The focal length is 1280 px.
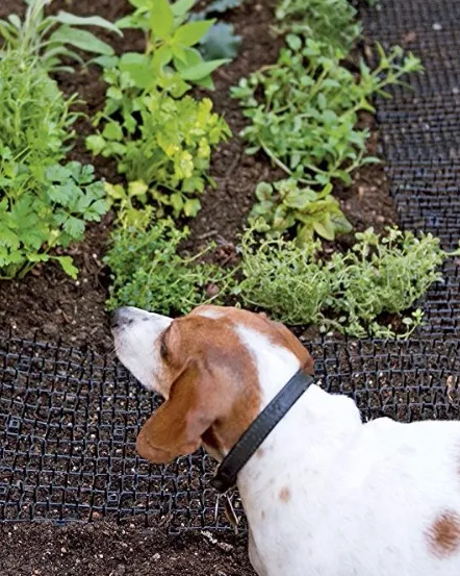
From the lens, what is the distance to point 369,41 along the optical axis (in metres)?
4.45

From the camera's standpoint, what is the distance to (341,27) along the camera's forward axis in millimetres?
4366

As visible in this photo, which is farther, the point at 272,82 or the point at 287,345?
the point at 272,82

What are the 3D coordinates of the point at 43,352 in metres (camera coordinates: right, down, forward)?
(-0.50, 0.17, 3.40)

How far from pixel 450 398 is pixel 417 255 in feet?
1.56

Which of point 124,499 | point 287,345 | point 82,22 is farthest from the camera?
point 82,22

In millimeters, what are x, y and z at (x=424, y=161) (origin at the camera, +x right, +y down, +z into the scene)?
(610, -396, 4016)

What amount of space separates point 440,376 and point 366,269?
38 cm

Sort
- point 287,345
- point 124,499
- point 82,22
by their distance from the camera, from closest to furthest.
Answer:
point 287,345, point 124,499, point 82,22

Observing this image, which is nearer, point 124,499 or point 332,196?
point 124,499

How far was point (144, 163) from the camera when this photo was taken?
12.3 ft

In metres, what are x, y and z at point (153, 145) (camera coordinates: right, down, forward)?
(-0.22, -0.42, 3.73)

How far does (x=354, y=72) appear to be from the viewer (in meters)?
4.38

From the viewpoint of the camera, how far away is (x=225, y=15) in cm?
449

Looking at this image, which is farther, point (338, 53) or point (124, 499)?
point (338, 53)

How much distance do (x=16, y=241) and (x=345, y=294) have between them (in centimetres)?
91

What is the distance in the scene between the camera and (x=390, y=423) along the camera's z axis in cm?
270

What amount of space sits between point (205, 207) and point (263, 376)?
1402 millimetres

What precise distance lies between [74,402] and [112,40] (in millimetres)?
1538

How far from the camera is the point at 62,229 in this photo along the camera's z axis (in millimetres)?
3556

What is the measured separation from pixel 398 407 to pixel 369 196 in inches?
34.0

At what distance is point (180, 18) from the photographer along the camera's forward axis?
3994 mm

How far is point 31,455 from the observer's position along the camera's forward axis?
10.5ft
